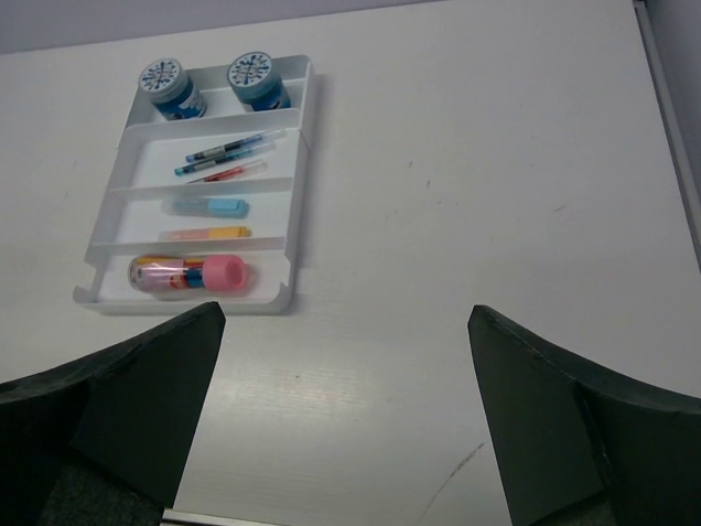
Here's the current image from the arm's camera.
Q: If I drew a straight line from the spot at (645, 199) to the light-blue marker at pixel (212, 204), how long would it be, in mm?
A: around 505 mm
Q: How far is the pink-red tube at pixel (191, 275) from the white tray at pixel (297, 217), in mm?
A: around 137 mm
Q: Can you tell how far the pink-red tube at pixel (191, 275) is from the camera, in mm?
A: around 490 mm
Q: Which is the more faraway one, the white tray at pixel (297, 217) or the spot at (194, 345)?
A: the white tray at pixel (297, 217)
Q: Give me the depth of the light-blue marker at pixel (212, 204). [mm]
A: around 554 mm
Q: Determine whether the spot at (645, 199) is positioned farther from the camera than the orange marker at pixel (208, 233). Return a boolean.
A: false
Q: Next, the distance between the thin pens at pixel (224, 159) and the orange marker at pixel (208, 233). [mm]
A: around 115 mm
